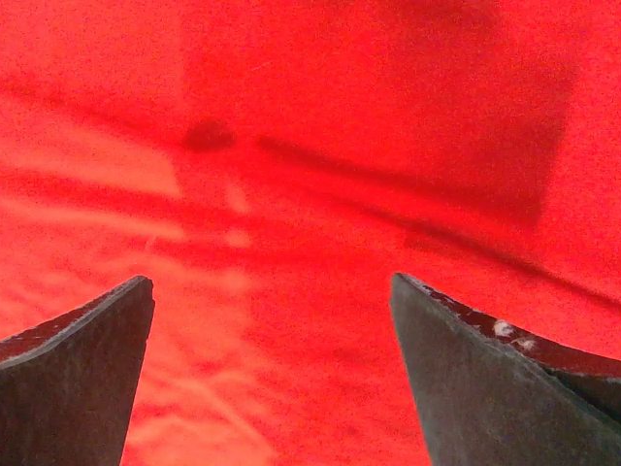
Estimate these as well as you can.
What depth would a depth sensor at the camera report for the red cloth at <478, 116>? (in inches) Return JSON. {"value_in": 5.6}
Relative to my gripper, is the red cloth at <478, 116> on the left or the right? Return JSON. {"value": "right"}
